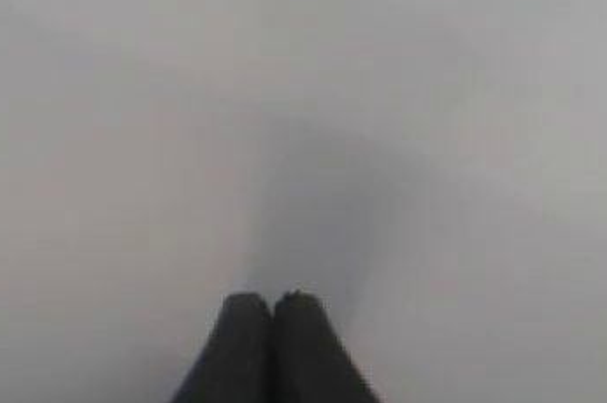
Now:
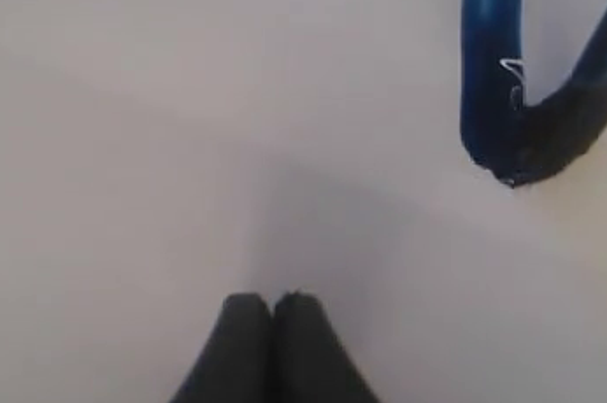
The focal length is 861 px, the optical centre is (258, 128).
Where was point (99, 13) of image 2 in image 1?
out of view
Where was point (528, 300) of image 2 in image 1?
out of view
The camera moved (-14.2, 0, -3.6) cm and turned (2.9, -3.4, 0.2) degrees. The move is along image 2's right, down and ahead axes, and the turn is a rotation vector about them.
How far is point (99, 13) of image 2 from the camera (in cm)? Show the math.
In image 1: out of view, so can't triangulate
Estimated depth ≈ 14.7 cm
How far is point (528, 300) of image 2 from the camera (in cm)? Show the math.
In image 1: out of view, so can't triangulate
Estimated depth ≈ 14.5 cm
